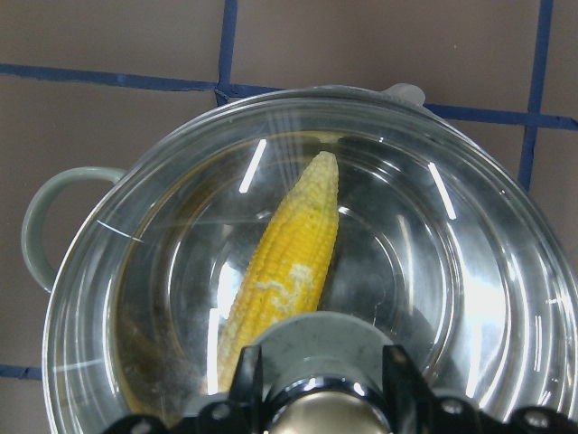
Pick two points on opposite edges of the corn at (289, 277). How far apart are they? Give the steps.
Physical size ≈ 4.5 cm
Opposite edges: (250, 261), (321, 291)
Size in pixels = sqrt((321 - 250)^2 + (291 - 261)^2) = 77 px
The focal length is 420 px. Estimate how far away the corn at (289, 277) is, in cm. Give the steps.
Depth = focal length * physical size / size in pixels = 420 * 4.5 / 77 = 24.5 cm
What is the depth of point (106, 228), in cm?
20.0
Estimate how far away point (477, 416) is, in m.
0.11
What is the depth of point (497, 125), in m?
0.33
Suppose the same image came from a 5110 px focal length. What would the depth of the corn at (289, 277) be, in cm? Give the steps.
Depth = focal length * physical size / size in pixels = 5110 * 4.5 / 77 = 298.6 cm
